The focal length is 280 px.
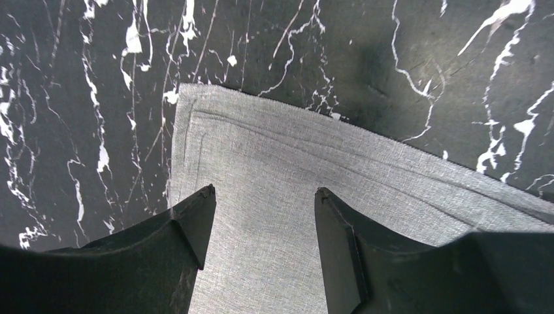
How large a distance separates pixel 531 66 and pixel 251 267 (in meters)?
0.216

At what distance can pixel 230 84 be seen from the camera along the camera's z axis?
18.9cm

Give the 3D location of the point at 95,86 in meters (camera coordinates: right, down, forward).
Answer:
(-0.148, -0.059, 0.227)

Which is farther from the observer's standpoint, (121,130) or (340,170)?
(121,130)

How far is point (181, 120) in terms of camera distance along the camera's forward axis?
20.7cm

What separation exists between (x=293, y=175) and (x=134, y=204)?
0.505 feet

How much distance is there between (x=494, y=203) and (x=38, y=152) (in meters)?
0.378

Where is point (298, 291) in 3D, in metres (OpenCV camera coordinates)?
(0.016, 0.102, 0.219)

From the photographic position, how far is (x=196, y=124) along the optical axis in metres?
0.204

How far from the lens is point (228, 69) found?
187 mm

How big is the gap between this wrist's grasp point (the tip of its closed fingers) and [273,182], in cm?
5.0

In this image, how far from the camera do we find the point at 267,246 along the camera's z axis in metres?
0.216

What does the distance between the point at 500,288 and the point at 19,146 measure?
14.95 inches

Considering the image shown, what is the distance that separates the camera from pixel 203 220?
0.416 feet

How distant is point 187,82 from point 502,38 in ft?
0.606

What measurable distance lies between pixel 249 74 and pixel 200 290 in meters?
0.193

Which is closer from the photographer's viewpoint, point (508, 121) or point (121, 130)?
point (508, 121)

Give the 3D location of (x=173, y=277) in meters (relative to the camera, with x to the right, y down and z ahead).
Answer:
(-0.033, 0.038, 0.090)

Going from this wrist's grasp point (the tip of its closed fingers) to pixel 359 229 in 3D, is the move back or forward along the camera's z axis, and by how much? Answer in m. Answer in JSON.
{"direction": "back", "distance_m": 0.063}

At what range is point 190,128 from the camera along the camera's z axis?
207 millimetres

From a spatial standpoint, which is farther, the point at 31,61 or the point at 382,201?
the point at 31,61

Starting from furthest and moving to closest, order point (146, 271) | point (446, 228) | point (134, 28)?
point (134, 28)
point (446, 228)
point (146, 271)

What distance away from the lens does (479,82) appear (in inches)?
5.73

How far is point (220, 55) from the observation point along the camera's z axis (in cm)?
18.6

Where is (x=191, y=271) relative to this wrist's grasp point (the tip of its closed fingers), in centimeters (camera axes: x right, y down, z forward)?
(-2.5, 2.6, -4.0)

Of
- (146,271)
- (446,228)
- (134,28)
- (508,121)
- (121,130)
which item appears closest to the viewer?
(146,271)

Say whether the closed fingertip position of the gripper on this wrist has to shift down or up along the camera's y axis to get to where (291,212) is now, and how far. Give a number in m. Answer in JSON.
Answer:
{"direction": "down", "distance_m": 0.019}
